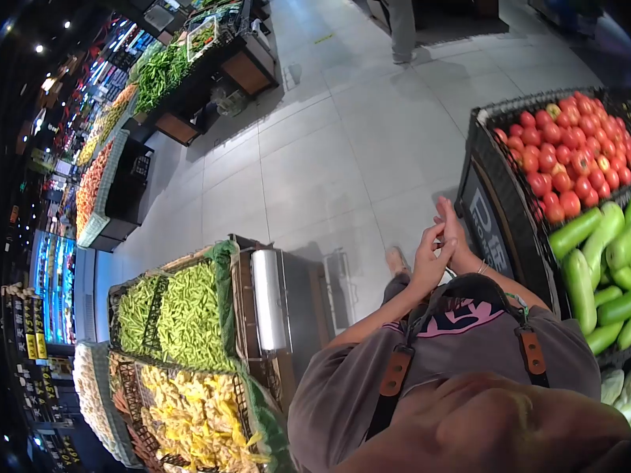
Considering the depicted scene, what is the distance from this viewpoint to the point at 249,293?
2.797ft

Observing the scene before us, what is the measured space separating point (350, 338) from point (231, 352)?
55.6 cm

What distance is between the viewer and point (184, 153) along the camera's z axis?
2.969 m

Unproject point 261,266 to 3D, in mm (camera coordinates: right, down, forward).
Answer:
(-199, 110, 872)

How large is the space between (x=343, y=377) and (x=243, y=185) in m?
2.176

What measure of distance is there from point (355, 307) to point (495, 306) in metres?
1.266

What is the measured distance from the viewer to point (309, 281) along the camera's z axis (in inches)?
53.76

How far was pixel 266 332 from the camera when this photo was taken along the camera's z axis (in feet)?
2.575

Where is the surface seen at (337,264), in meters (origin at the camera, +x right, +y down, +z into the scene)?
(0.145, 0.183, 1.610)

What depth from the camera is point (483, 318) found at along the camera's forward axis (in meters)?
0.245

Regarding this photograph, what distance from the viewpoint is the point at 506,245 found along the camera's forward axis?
0.633 m

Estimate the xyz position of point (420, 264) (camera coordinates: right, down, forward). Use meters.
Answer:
(0.178, 0.047, 0.385)

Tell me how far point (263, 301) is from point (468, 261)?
0.670 m

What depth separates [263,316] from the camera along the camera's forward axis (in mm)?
810

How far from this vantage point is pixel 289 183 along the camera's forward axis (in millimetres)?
1946

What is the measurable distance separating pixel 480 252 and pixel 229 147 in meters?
2.497

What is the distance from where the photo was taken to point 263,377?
2.666 ft
